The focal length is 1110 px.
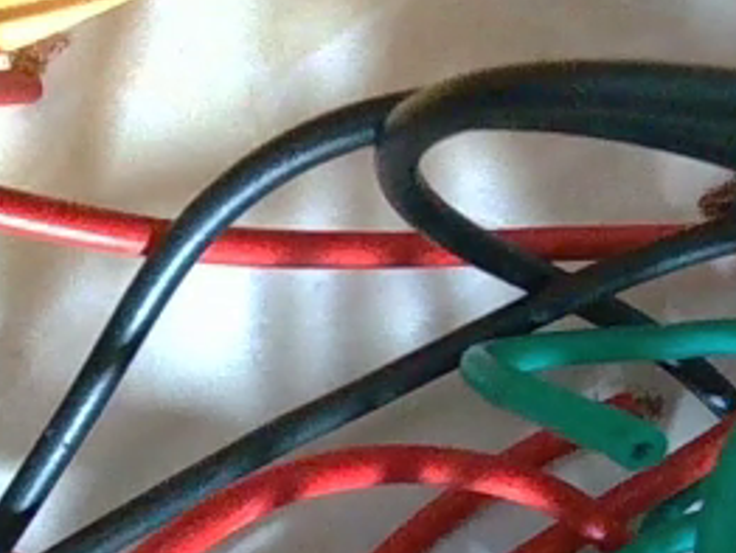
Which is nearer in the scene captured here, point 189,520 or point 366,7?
point 189,520

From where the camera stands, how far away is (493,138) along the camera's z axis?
111 millimetres

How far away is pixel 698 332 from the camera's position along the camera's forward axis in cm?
9.3

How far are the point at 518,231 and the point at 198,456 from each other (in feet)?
0.12

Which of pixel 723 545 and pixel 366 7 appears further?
pixel 366 7

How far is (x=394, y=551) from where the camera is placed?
0.10 metres

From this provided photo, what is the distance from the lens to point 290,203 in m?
0.11

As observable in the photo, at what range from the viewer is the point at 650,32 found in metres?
0.11

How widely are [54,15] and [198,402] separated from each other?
3.7cm

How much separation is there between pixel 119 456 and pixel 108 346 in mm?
12

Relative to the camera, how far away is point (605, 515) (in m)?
0.10

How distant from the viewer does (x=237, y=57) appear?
111mm

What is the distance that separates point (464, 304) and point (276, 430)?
2.4 centimetres

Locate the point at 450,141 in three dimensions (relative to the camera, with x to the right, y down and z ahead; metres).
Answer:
(0.008, -0.013, 0.111)

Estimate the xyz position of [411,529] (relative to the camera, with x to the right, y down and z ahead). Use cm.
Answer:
(0.4, 2.3, 10.1)

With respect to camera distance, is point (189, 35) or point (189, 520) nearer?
point (189, 520)

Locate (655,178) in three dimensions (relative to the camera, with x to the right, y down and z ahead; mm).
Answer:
(29, -10, 111)

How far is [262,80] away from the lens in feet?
0.36

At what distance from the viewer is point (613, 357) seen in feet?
0.31

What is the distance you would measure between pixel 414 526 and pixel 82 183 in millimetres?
46
